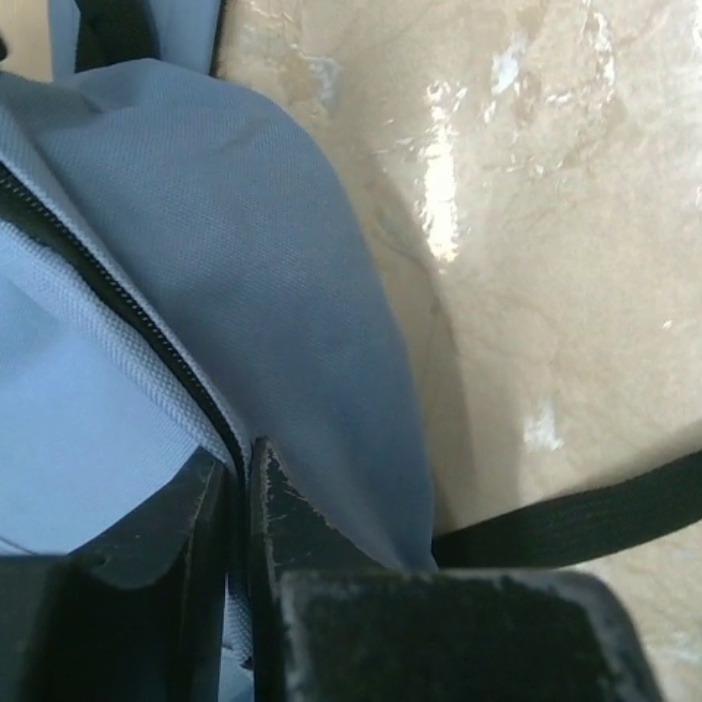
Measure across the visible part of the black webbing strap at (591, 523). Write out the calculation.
Physical span ≈ 2.4 cm
Edges: (581, 491), (601, 554)
Span in pixels = √((601 − 581)² + (554 − 491)²) = 66 px
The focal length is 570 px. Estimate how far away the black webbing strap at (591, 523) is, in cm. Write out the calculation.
Depth = focal length × physical span / span in pixels = 570 × 2.4 / 66 = 20.7 cm
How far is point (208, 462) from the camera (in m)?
0.12
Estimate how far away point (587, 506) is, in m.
0.21
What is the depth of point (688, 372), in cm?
19.2
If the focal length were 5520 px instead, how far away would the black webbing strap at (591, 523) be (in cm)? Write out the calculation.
Depth = focal length × physical span / span in pixels = 5520 × 2.4 / 66 = 200.7 cm
